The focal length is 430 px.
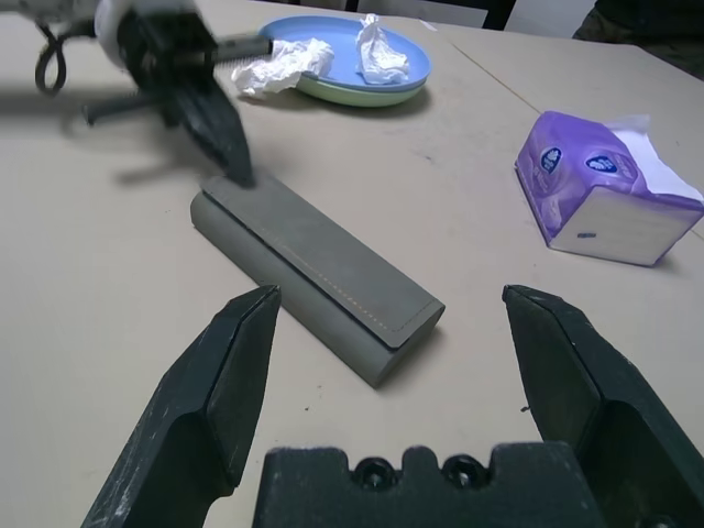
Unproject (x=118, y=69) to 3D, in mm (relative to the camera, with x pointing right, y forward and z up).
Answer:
(-208, 388, 176)

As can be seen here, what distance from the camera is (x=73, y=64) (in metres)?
0.377

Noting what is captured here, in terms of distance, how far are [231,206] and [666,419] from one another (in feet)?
0.728

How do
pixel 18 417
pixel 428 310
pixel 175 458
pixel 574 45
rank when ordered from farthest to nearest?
pixel 574 45 → pixel 428 310 → pixel 18 417 → pixel 175 458

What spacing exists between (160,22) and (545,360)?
267 mm

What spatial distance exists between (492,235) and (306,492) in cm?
30.3

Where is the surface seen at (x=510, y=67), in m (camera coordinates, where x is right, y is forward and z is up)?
(0.255, 0.669, 0.306)

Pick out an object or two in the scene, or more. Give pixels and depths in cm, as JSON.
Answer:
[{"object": "case", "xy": [319, 276], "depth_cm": 22.5}]

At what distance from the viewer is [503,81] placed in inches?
24.06

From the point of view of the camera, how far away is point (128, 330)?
206mm

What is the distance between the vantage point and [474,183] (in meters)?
0.384

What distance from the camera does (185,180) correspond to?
0.971ft

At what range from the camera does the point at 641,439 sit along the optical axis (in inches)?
2.83

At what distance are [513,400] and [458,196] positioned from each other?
0.187 meters

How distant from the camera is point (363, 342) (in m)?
0.209

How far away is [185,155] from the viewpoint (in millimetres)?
317

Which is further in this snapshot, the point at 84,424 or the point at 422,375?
the point at 422,375

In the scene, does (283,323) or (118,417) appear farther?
(283,323)
